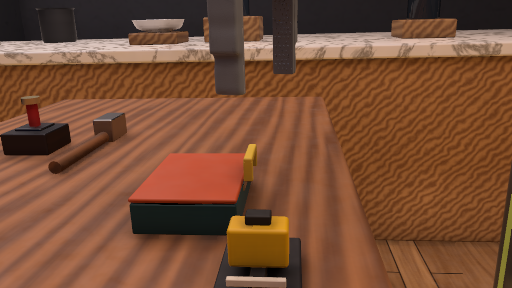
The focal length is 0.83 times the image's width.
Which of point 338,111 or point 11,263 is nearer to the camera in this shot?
point 11,263

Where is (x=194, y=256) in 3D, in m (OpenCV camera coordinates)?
(-0.068, 0.124, 0.473)

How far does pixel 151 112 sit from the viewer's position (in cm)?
123.3

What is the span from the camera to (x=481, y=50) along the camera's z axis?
1.778 meters

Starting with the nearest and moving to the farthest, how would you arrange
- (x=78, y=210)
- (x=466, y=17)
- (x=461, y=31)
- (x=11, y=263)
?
(x=11, y=263), (x=78, y=210), (x=461, y=31), (x=466, y=17)

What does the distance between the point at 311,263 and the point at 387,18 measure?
3.558 meters

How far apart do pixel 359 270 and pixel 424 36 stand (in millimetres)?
1960

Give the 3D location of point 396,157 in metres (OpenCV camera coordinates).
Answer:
(0.645, 0.062, 1.968)

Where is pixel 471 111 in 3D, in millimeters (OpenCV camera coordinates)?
(945, -143, 1881)

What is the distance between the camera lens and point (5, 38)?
3.628 meters

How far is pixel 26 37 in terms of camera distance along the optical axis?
3947 millimetres

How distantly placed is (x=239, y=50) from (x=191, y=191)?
0.274 m

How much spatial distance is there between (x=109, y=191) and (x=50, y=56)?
5.033ft

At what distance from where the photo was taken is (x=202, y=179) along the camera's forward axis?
0.567m

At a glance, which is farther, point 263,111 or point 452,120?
point 452,120

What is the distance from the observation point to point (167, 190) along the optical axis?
1.749 ft

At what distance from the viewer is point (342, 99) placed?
1914 millimetres

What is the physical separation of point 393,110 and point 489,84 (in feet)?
1.348

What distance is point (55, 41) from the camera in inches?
110.78

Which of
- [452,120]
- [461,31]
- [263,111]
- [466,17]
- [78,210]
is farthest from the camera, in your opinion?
[466,17]

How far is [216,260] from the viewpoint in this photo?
464 mm

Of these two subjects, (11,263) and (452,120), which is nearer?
(11,263)
